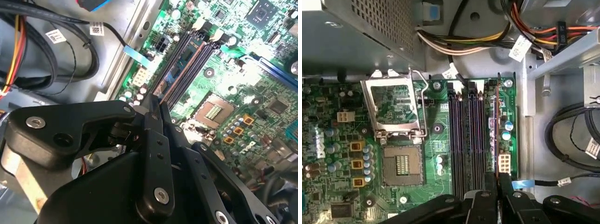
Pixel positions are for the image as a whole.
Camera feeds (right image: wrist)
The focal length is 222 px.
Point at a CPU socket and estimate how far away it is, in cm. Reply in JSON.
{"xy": [397, 163], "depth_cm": 22.7}
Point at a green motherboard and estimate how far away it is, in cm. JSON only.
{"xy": [335, 168], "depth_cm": 22.0}
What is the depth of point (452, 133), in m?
0.22
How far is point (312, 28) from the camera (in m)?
0.10
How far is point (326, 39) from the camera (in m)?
0.11
